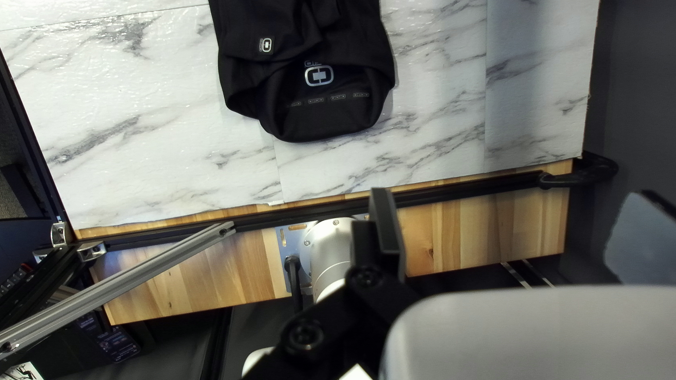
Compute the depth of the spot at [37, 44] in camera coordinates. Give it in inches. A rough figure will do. 20 inches
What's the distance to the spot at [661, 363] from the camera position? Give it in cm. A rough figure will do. 6 centimetres
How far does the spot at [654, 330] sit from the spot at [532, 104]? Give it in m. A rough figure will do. 0.59 metres
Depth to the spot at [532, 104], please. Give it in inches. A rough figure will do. 23 inches
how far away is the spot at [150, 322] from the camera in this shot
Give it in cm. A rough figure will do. 90 centimetres
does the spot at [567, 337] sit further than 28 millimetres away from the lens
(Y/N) Y
